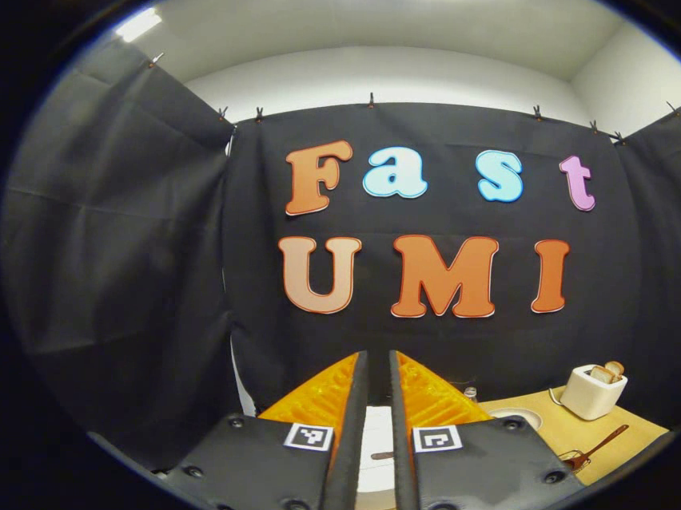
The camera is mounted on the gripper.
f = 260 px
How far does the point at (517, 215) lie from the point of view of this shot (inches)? about 27.3 inches
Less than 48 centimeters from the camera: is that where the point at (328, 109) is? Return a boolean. false
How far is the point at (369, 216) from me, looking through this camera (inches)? about 33.8 inches
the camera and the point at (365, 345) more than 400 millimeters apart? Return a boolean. true
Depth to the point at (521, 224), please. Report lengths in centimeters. about 68.5 centimeters
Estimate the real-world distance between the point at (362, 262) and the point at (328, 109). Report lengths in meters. about 0.771 meters
